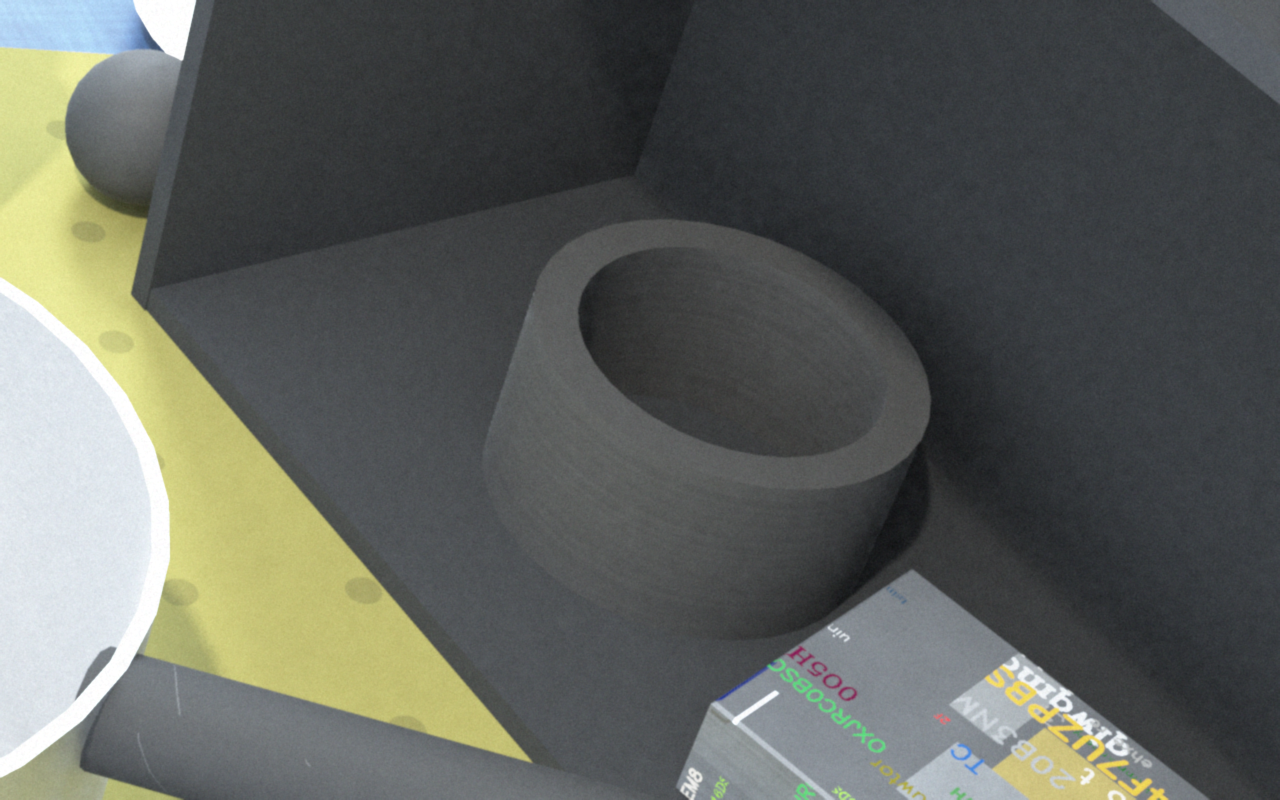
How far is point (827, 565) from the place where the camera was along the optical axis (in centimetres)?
68.0

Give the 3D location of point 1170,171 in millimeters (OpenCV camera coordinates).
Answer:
(122, -53, 676)

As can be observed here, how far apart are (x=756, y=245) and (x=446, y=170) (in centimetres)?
9.2

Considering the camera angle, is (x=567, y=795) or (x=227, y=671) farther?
(x=227, y=671)

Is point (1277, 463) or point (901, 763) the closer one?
point (901, 763)

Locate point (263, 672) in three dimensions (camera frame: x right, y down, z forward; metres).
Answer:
(-0.082, 0.060, 0.643)

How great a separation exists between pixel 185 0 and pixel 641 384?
182mm

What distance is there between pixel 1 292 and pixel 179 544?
11.4 cm

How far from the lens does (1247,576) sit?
686 mm

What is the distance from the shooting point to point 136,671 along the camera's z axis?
1.642 ft

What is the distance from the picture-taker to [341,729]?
19.44 inches

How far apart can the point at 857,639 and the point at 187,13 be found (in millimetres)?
285

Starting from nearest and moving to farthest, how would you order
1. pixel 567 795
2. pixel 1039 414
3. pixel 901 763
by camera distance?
pixel 567 795
pixel 901 763
pixel 1039 414

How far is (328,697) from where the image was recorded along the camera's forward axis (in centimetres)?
64.3

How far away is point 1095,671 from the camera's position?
0.712 m

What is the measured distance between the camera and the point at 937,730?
0.637 m

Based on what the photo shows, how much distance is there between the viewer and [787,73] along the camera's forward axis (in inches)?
30.13

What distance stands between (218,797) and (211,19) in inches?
9.36

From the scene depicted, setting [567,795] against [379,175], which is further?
[379,175]

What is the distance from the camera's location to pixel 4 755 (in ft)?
1.965

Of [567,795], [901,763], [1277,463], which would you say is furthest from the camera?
[1277,463]

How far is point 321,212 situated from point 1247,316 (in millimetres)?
234

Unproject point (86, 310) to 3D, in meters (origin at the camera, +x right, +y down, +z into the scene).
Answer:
(-0.136, -0.022, 0.720)
